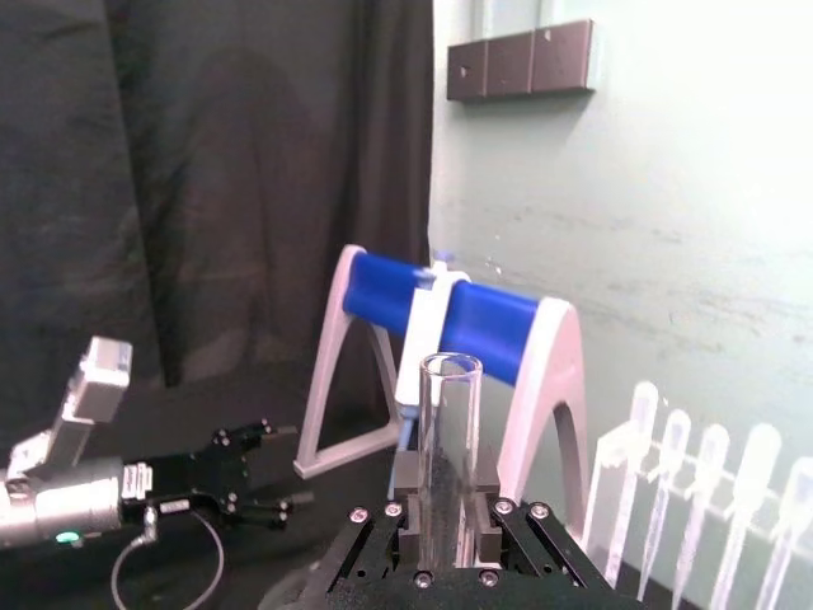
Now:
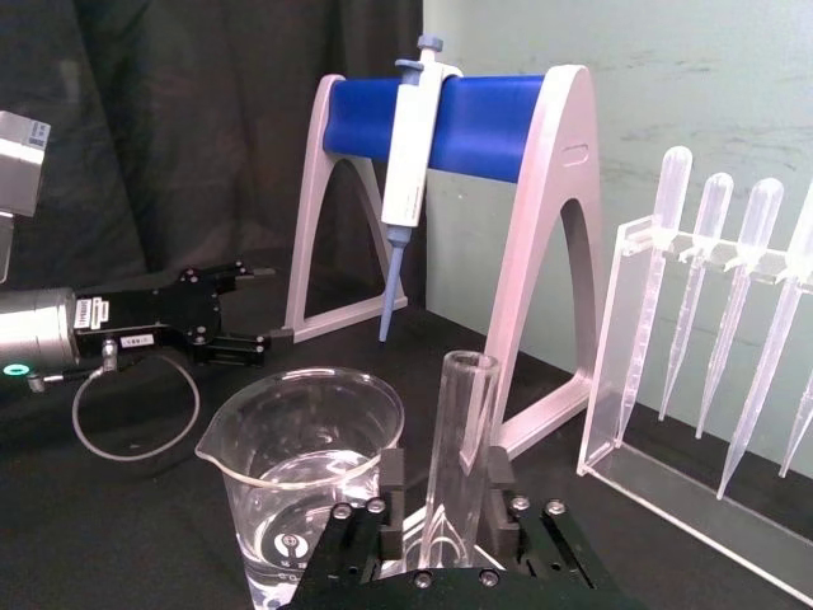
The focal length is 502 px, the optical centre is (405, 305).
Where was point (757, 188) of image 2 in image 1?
[707, 437]
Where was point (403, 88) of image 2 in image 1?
[419, 291]
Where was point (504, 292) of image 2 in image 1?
[502, 482]
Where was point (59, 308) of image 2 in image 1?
[111, 480]
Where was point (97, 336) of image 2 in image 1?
[141, 505]
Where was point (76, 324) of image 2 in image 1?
[124, 493]
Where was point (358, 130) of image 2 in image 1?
[376, 301]
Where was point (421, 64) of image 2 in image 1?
[434, 274]
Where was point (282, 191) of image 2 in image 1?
[296, 309]
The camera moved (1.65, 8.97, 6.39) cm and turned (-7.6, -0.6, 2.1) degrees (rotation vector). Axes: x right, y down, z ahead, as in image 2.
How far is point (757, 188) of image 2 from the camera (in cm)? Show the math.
In image 1: (707, 437)
Lens distortion: small
With the camera's turn undone = (707, 437) rotated by (7.6, 0.6, -2.1) degrees = (710, 358)
Shift in y = 358 - 188 = 170 px
Pixels from centre = 358 - 305 = 53 px
Depth = (focal length × move down - pixels from centre × move ahead) / shift = (502 × 8.97 - 53 × 6.39) / 170 = (4502.94 - 338.67) / 170 = 4164.27 / 170 = 24.5 cm
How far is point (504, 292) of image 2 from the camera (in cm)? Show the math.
In image 1: (502, 482)
Lens distortion: small
With the camera's turn undone = (502, 482) rotated by (7.6, 0.6, -2.1) degrees = (509, 407)
Shift in y = 407 - 292 = 115 px
Pixels from centre = 407 - 305 = 102 px
Depth = (focal length × move down - pixels from centre × move ahead) / shift = (502 × 8.97 - 102 × 6.39) / 115 = (4502.94 - 651.78) / 115 = 3851.16 / 115 = 33.5 cm
